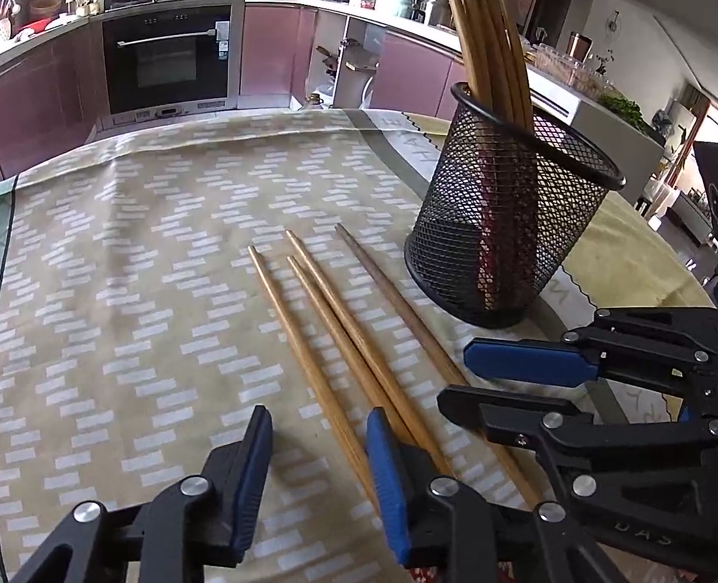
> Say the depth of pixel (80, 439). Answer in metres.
0.098 m
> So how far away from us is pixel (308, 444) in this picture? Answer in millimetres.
123 mm
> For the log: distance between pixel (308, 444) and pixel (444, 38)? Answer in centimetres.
109.6 cm
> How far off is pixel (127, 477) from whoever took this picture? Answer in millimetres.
95 mm
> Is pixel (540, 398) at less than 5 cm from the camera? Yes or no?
No
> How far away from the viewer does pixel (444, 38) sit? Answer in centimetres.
83.9 cm
